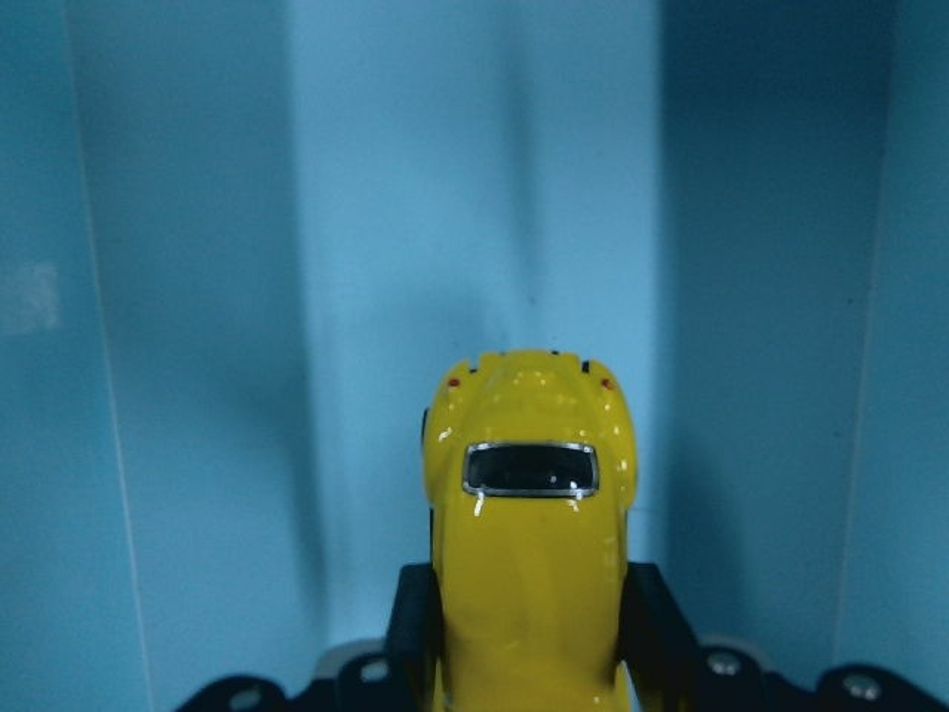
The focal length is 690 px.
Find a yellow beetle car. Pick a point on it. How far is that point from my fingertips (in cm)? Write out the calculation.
Where the fingertips would meet: pixel (529, 609), depth ~ 16.0 cm
Yellow beetle car: pixel (528, 441), depth ~ 14.4 cm
Ahead = object depth - fingertip depth = 14.4 - 16.0 = -1.6 cm
Right of the fingertips ~ -0.1 cm
Down from the fingertips ~ -4.1 cm
Total distance = sqrt(ahead**2 + right**2 + down**2) = sqrt((-1.6)**2 + (-0.1)**2 + (-4.1)**2) = 4.4 cm
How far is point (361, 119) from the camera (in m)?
0.183
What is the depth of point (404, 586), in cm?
14.5
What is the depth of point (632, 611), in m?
0.145
